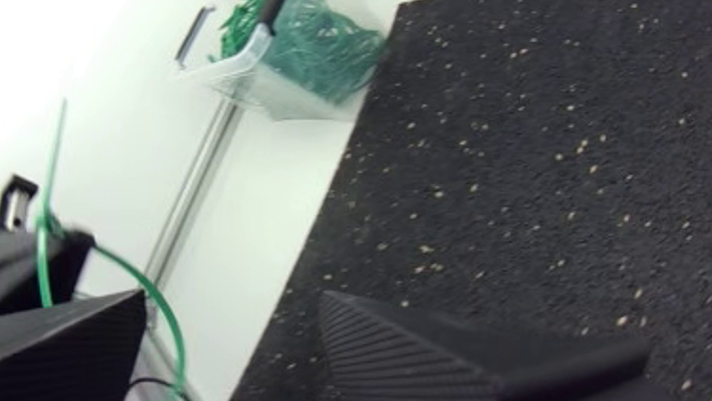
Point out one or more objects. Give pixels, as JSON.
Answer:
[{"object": "transparent bin", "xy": [295, 54]}]

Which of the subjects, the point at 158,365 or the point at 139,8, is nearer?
the point at 158,365

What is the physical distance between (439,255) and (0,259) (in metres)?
0.31

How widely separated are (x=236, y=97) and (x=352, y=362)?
0.58 m

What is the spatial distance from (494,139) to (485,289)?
12.8 cm

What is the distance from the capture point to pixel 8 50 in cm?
51.4

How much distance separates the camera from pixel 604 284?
0.830 ft

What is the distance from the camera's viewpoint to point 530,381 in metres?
0.05

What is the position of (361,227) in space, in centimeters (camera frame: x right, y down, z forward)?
(0.6, 2.7, 43.6)

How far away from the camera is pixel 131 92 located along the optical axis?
0.67 meters

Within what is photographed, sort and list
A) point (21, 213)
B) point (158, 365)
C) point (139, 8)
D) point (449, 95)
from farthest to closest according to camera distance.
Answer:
point (139, 8), point (158, 365), point (449, 95), point (21, 213)

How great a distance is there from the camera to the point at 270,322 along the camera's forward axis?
1.548 ft

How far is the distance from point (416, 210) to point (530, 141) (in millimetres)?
122

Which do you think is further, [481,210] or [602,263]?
[481,210]

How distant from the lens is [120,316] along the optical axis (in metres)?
0.09

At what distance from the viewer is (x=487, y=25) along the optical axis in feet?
1.35

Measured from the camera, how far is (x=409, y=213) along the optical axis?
15.69 inches

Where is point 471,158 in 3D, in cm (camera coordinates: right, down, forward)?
(10.4, -3.5, 37.3)
